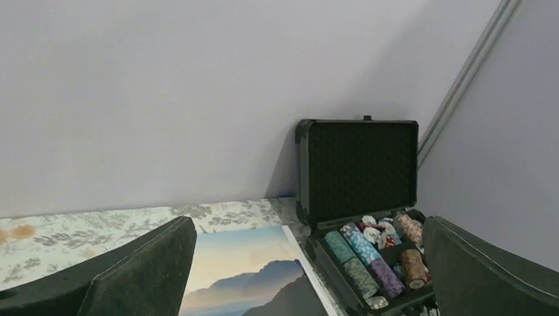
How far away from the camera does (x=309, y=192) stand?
2.500 feet

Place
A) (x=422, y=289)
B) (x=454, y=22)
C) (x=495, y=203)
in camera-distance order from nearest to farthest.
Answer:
(x=422, y=289) < (x=454, y=22) < (x=495, y=203)

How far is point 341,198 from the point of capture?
814 millimetres

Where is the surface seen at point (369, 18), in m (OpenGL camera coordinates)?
(0.160, 0.245, -0.688)

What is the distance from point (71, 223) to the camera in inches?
26.85

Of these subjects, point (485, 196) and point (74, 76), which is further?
point (485, 196)

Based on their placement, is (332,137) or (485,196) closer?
(332,137)

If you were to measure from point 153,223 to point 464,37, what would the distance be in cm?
73.2

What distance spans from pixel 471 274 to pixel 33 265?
66.1 cm

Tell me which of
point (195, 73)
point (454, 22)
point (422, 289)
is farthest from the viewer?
point (454, 22)

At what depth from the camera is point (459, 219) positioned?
3.091 ft

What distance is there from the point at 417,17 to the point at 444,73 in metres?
0.189

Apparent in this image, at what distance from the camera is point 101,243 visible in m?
0.663

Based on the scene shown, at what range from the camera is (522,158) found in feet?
2.661

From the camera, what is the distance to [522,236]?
2.656 feet

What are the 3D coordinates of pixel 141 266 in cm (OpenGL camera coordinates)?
(-3.5, -2.8, -10.4)

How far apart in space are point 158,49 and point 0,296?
54.1cm

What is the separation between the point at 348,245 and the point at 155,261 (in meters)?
0.672

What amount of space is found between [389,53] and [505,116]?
32.6 cm

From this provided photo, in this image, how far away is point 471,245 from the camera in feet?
0.336

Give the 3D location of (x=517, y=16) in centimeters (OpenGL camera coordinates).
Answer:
(52.0, 31.2, -82.1)

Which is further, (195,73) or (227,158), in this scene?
(227,158)

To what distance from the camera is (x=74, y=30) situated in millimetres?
521
